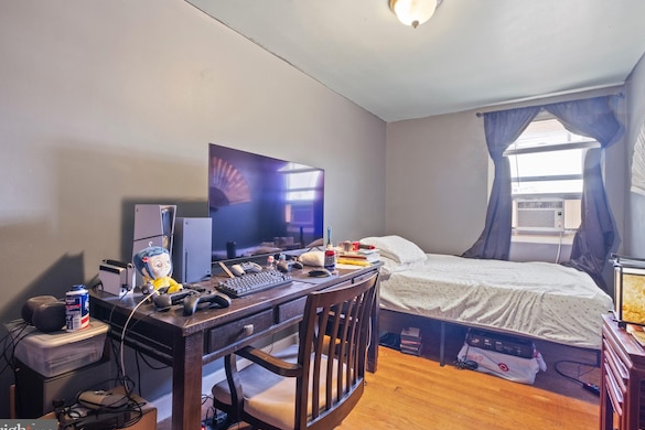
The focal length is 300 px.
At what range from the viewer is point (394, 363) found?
2.37m

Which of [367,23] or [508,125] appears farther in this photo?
[508,125]

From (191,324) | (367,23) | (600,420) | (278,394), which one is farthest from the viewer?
(367,23)

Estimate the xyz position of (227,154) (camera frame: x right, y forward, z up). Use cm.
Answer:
(-50, 163, 32)

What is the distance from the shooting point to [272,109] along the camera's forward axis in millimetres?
2356

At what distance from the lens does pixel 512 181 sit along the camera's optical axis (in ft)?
11.1

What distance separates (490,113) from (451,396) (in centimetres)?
302

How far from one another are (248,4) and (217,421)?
235 centimetres

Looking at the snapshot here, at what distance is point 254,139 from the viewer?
7.26 feet

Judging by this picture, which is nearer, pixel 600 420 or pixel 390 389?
pixel 600 420

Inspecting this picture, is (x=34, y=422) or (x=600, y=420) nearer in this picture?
(x=34, y=422)

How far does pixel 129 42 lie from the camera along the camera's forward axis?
5.11ft

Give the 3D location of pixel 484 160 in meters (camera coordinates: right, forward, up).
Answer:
(1.93, 3.53, 0.65)

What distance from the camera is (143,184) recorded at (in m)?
1.64

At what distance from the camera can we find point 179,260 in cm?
142

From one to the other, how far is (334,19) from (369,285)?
1695 millimetres

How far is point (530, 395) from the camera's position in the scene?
1934 millimetres

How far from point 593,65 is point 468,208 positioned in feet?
5.74

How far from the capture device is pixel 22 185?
4.18 ft

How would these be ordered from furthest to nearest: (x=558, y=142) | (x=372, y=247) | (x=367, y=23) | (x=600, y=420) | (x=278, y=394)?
(x=558, y=142), (x=372, y=247), (x=367, y=23), (x=600, y=420), (x=278, y=394)

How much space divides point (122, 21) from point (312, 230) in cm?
161

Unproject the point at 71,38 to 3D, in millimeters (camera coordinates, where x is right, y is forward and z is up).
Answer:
(-1108, 1377, 784)

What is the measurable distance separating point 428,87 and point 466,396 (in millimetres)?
2665
